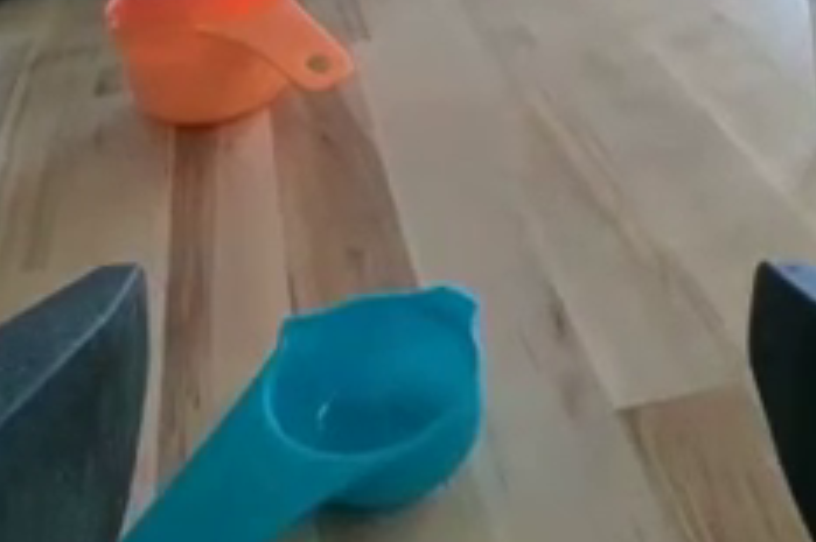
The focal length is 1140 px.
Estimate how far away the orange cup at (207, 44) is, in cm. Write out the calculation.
Real span ≈ 8.4 cm
Opposite edges: (126, 71), (306, 12)
Span in pixels = √((306 − 126)² + (71 − 12)²) = 189 px
Depth = focal length × real span ÷ span in pixels = 1140 × 8.4 ÷ 189 = 50.7 cm
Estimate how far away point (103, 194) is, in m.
0.482
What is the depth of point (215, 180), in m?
0.478
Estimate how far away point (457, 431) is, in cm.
28.9
